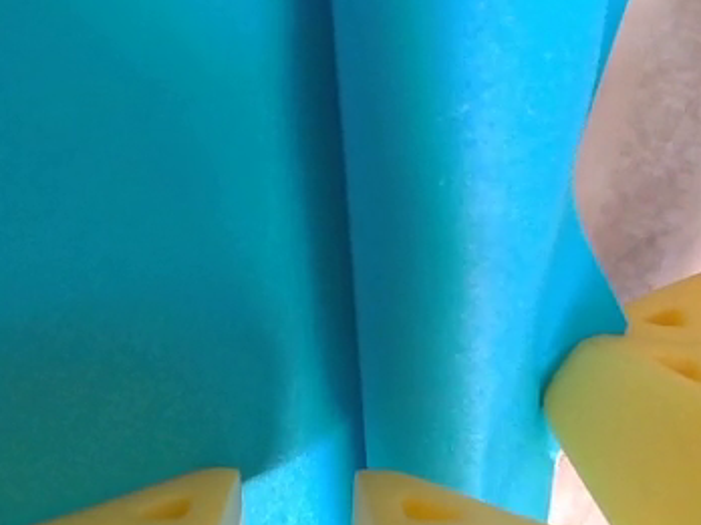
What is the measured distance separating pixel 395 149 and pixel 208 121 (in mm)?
20

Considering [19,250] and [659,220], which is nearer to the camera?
[19,250]

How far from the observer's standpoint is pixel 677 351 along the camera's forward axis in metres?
0.102

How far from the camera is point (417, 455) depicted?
3.94 inches

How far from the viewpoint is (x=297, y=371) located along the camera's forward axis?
94 millimetres

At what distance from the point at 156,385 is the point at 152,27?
0.035m

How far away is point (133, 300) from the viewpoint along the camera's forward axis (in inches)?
2.87

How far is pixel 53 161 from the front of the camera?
0.062m

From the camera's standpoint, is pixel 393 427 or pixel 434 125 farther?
pixel 393 427

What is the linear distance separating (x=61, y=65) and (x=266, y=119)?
0.022 m

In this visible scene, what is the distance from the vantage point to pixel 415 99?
7.7 centimetres

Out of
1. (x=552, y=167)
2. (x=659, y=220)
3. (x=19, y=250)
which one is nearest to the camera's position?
(x=19, y=250)

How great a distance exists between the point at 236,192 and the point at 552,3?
35 millimetres

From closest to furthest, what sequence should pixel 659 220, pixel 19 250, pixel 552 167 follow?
pixel 19 250 → pixel 552 167 → pixel 659 220

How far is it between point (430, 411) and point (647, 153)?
82 millimetres

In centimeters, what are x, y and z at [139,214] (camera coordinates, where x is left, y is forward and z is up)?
(1.9, 7.0, 0.4)

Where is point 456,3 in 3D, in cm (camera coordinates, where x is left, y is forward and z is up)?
(-0.9, 7.1, 2.3)

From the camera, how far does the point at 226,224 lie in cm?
7.8

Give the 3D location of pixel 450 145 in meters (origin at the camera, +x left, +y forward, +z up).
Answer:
(-0.010, 0.080, 0.012)

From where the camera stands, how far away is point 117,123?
6.5cm

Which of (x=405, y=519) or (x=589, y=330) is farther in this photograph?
(x=589, y=330)

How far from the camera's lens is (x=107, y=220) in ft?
0.222
